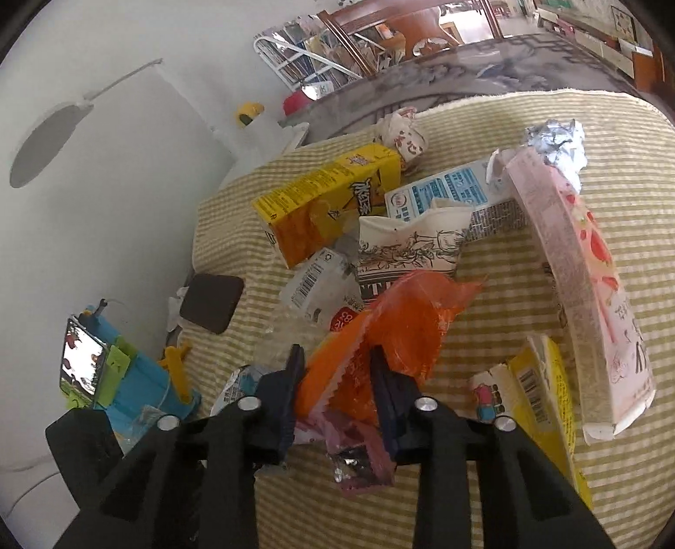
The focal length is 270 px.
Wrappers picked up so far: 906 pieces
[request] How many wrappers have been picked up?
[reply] So far, 906 pieces have been picked up.
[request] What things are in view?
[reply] Table, checked cloth, cartons, wrappers, crumpled foil, dark flat case, blue container, phone, chair, gripper
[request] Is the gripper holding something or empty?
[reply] The gripper appears to be holding a crumpled orange wrapper.
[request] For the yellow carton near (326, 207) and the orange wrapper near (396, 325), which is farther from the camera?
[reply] the yellow carton
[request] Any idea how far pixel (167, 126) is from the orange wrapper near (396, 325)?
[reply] 67.0 centimeters
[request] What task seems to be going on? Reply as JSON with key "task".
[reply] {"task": "picking up litter from a table"}
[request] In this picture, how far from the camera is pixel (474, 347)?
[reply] 15.9 centimeters
